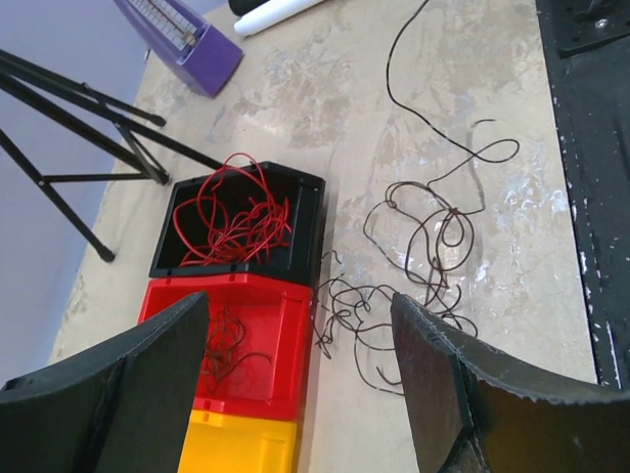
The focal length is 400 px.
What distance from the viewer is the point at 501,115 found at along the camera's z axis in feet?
1.267

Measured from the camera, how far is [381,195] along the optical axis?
0.421 m

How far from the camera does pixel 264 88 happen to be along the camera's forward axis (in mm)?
593

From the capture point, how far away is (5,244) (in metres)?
0.613

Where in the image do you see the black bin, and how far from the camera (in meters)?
(294, 183), 0.425 meters

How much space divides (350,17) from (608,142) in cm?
38.1

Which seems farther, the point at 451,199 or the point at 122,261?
the point at 122,261

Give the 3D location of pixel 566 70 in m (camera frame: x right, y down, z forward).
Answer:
(0.235, -0.156, 0.366)

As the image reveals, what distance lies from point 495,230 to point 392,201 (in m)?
0.107

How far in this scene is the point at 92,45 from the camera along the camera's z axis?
780 millimetres

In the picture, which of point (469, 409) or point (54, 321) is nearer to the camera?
point (469, 409)

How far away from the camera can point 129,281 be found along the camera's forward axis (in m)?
0.582

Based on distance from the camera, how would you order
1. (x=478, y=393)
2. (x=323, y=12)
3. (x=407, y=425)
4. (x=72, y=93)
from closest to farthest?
1. (x=478, y=393)
2. (x=407, y=425)
3. (x=72, y=93)
4. (x=323, y=12)

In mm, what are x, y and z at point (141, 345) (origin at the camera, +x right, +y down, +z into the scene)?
(-41, 26, 94)

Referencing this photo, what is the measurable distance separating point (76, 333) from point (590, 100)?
70.7 cm

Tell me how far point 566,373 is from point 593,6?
0.334m

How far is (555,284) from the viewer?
309 mm

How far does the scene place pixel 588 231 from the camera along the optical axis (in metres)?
0.308
